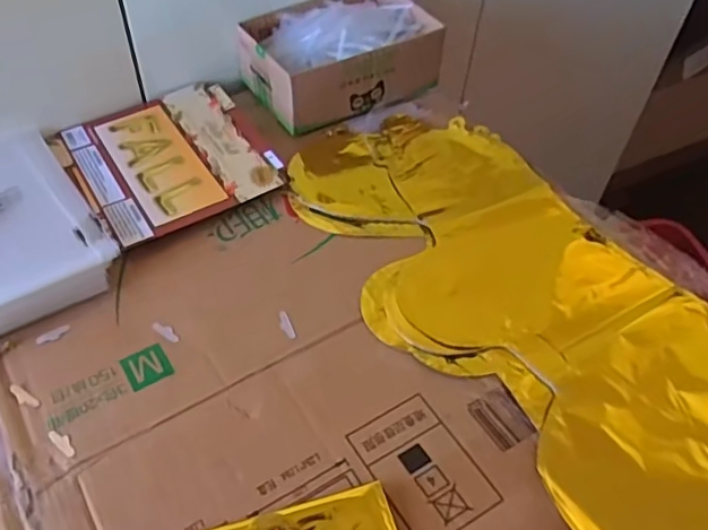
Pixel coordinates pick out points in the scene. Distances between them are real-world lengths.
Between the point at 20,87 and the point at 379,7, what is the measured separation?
0.399 m

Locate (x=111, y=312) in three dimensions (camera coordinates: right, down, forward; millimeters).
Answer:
(-200, 39, 515)

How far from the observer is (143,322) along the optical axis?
51.0 cm

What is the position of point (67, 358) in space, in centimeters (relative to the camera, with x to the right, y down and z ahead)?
(-22.5, 7.4, 48.6)

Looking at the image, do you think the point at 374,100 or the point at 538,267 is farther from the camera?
the point at 374,100

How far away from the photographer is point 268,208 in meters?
0.603

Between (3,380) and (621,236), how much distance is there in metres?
0.816

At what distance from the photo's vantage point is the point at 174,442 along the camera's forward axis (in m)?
0.444

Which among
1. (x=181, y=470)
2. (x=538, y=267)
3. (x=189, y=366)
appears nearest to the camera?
(x=181, y=470)

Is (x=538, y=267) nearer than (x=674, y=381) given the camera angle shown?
No

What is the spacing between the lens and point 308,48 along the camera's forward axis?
0.662 m

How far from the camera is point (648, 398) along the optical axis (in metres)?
0.494

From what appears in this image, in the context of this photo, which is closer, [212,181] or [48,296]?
[48,296]

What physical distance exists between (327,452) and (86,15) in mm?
533

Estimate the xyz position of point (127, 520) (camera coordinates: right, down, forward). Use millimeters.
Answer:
(-148, 167, 408)

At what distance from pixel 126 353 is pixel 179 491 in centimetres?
12.2

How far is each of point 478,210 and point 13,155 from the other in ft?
1.477

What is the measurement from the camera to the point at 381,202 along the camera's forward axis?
609 millimetres

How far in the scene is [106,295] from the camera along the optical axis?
1.715 ft

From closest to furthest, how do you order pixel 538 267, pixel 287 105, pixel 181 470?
pixel 181 470, pixel 538 267, pixel 287 105

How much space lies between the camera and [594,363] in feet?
1.669

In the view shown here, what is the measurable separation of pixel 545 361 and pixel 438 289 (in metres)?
0.097

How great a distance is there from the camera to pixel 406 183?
631mm
